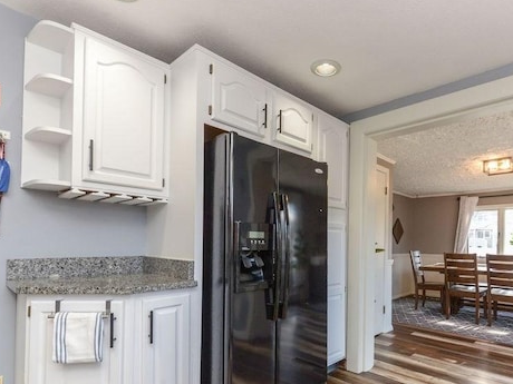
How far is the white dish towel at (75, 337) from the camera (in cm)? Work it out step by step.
Endpoints: (78, 311), (78, 363)
Physical size ~ 22.3 cm
Size in the image = 363 - 311 = 52 px
Focal length ~ 320 px
Depth = focal length * physical size / size in the image = 320 * 22.3 / 52 = 137.2 cm
